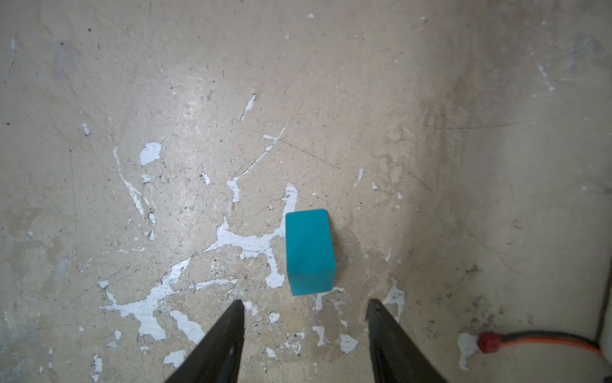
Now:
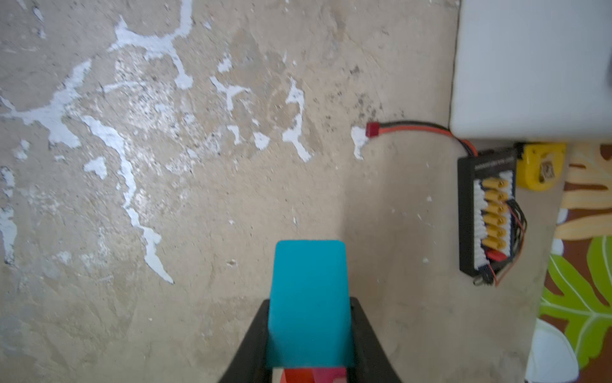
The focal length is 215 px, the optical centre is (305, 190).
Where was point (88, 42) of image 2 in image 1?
[190, 242]
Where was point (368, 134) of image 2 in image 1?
[482, 346]
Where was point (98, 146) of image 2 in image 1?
[181, 340]
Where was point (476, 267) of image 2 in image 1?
out of view
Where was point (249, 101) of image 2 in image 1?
[340, 302]
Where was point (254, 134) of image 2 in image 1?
[341, 336]
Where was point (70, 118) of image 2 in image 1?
[161, 313]
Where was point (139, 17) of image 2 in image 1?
[242, 219]
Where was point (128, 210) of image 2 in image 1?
out of view
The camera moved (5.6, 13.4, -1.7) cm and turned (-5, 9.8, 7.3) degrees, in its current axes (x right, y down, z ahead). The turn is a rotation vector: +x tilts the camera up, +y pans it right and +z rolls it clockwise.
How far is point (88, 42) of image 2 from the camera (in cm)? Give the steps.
Same point in image 1: (190, 242)
Lens distortion: small, but non-square pixels can throw off triangulation
Depth ≈ 15.6 cm
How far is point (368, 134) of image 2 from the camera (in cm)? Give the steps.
Same point in image 1: (482, 346)
Lens distortion: small, but non-square pixels can throw off triangulation
Depth ≈ 21.3 cm
